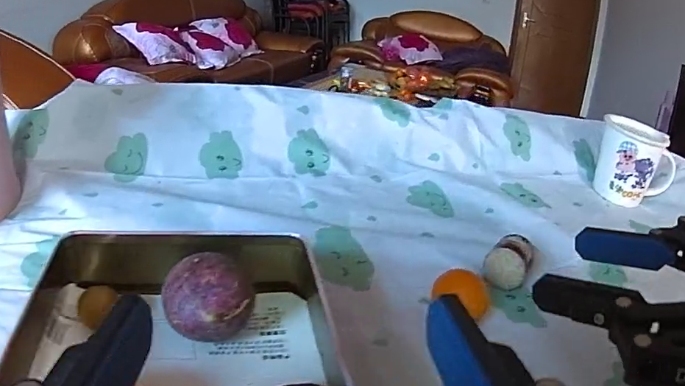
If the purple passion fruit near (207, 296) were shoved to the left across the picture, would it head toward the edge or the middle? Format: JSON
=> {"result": "the edge"}
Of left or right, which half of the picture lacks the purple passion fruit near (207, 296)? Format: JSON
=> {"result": "right"}
